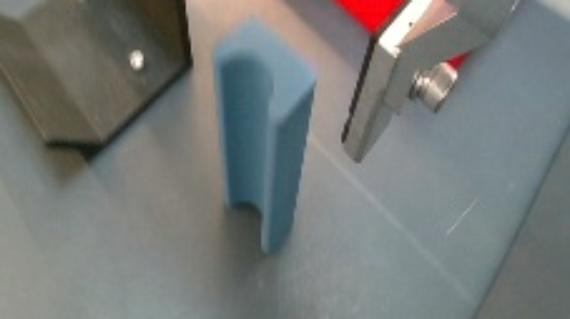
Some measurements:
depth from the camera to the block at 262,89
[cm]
16.8
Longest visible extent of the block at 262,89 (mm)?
103
